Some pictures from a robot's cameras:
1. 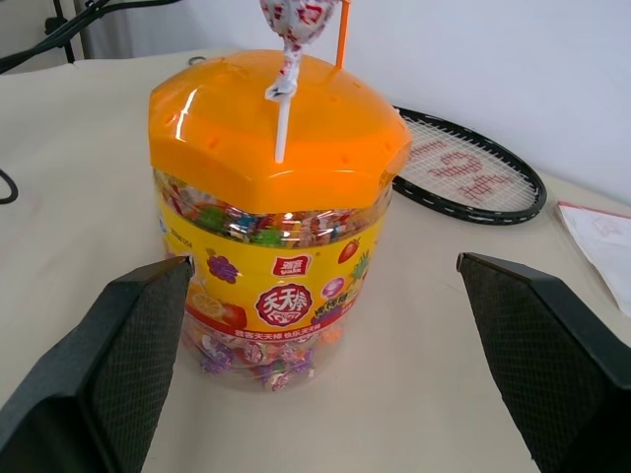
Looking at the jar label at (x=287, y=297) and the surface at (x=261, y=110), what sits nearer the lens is the surface at (x=261, y=110).
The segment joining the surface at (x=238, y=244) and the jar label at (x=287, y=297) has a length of 45 millimetres.
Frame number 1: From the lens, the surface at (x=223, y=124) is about 168 millimetres away.
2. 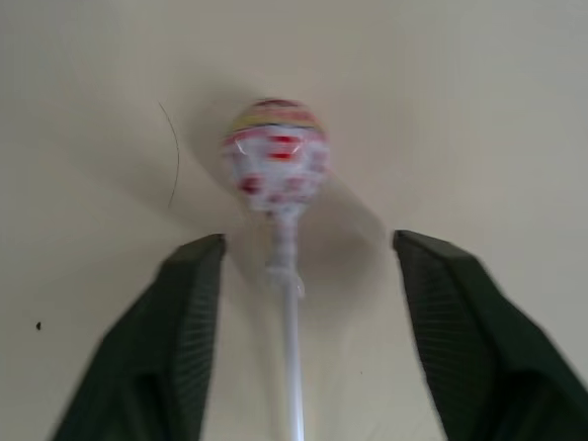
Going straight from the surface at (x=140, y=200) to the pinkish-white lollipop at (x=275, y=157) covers 40 millimetres.
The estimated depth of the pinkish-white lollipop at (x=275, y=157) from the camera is 90 millimetres.
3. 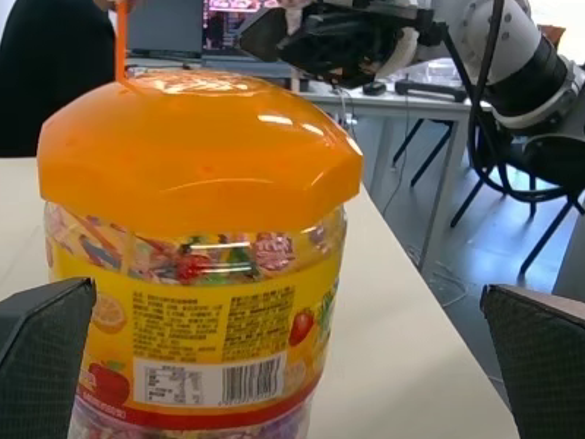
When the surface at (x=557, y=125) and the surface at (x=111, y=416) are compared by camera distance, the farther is the surface at (x=557, y=125).
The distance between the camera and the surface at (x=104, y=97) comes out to 225 millimetres.
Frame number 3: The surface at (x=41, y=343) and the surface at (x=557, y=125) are 443 millimetres apart.
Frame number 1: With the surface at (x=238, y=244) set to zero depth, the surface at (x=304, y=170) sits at -27 millimetres.
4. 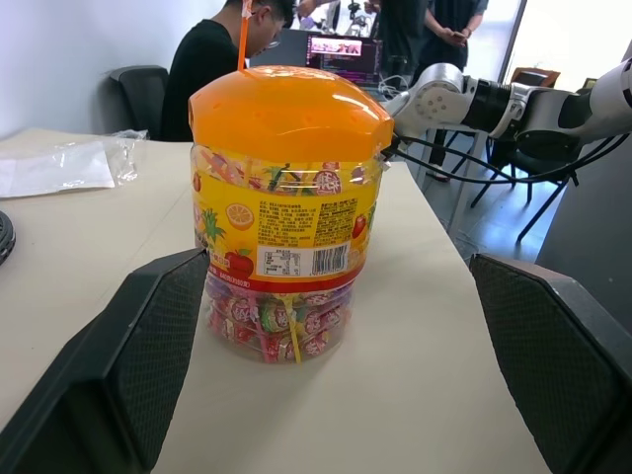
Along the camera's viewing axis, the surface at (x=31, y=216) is 454 millimetres out.
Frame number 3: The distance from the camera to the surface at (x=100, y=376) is 212 millimetres.
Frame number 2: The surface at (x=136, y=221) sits 104 millimetres from the camera.
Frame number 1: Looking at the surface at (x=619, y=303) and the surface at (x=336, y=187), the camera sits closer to the surface at (x=336, y=187).
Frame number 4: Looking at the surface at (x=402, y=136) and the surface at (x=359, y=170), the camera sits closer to the surface at (x=359, y=170).
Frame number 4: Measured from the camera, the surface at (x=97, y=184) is 544 millimetres away.
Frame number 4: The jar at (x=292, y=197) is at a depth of 199 millimetres.
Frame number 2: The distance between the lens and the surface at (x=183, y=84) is 107 millimetres.
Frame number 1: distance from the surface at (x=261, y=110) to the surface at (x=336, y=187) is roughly 46 millimetres
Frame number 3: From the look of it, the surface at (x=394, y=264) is 554 millimetres from the camera.
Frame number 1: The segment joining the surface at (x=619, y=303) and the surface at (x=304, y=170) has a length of 384 millimetres.
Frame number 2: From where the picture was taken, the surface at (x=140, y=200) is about 105 millimetres away.
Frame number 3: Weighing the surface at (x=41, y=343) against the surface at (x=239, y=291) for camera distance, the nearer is the surface at (x=41, y=343).
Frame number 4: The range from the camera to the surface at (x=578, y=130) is 369 millimetres.
